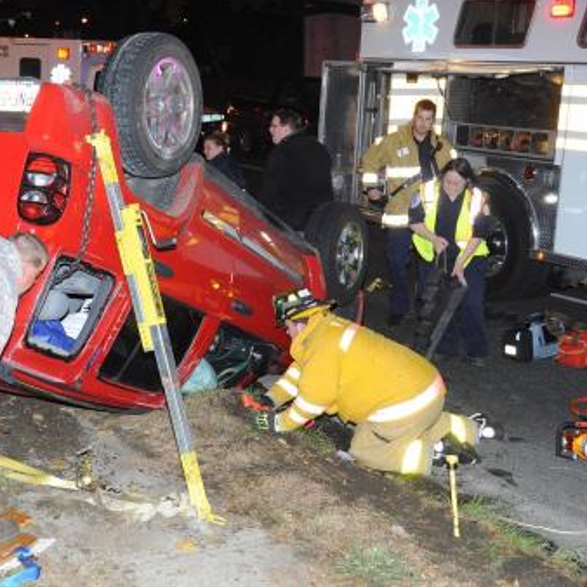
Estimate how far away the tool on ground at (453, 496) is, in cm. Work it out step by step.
Opposite edges: (452, 454), (454, 536)
Actual size ≈ 35.5 cm
Apparent size = √((454 - 452)² + (536 - 454)²) = 82 px
Focal length ≈ 1030 px
Distance = focal length · actual size / apparent size = 1030 · 35.5 / 82 = 445.9 cm
